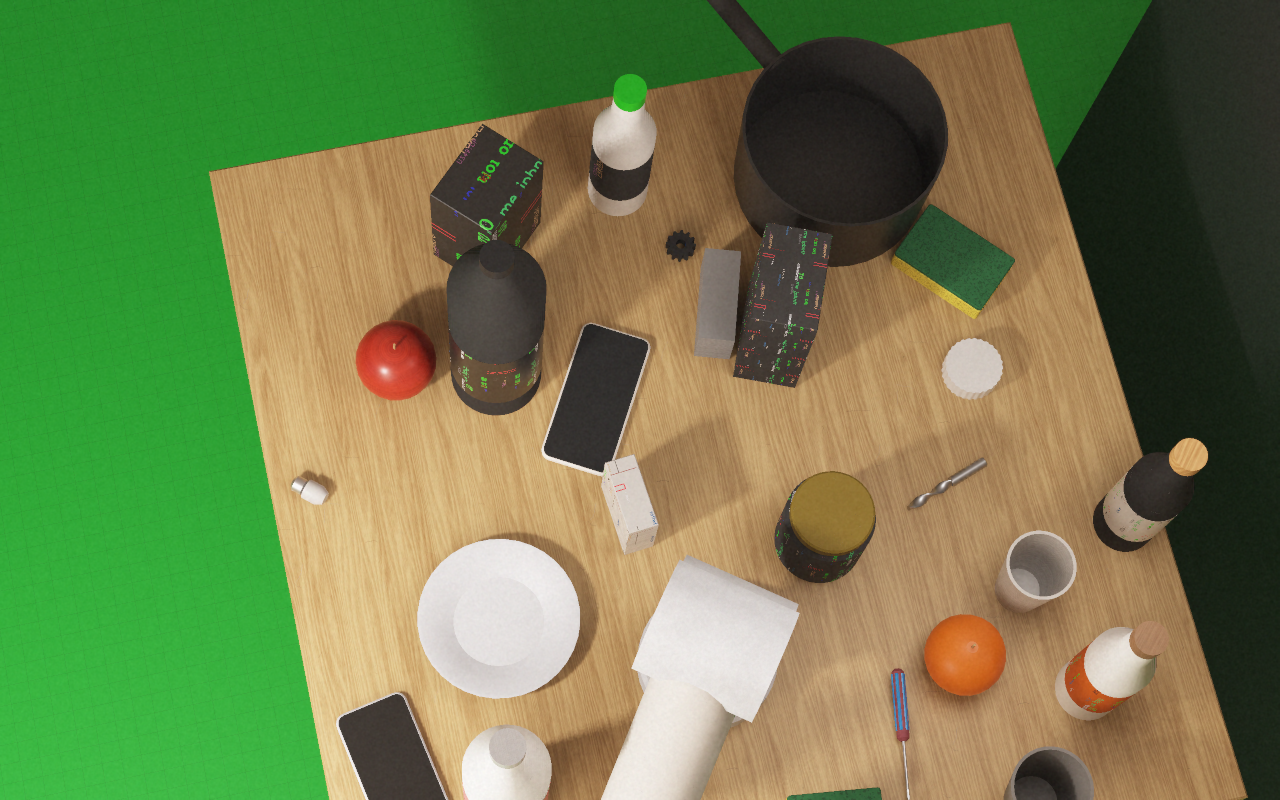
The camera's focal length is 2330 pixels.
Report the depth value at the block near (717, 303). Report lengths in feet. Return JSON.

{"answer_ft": 7.4}

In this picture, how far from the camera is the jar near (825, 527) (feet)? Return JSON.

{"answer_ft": 7.0}

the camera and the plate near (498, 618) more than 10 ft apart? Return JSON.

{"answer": false}

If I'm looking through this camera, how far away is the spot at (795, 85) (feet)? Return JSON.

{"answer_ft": 7.7}

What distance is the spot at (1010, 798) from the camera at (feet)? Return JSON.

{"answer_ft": 6.9}

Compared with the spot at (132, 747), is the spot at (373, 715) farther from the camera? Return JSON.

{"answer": false}

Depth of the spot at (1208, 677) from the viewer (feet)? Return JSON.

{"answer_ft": 7.3}

